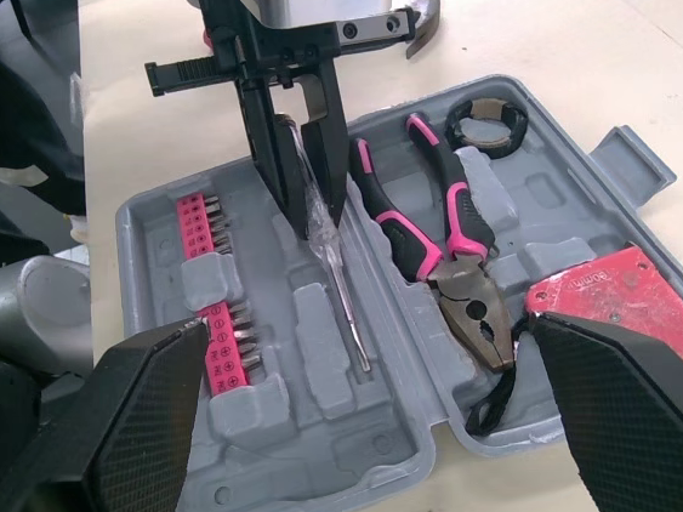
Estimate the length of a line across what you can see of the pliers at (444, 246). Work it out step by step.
Real size ≈ 4.7 cm
Opposite edges: (398, 268), (487, 227)
Size in pixels = sqrt((487 - 398)^2 + (268 - 227)^2) = 98 px
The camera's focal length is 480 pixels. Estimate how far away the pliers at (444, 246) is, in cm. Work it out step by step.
Distance = focal length * real size / size in pixels = 480 * 4.7 / 98 = 23.0 cm
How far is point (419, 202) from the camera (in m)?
0.259
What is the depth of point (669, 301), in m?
0.201
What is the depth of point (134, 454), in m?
0.063
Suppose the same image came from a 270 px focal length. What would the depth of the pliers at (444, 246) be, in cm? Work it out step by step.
Distance = focal length * real size / size in pixels = 270 * 4.7 / 98 = 12.9 cm
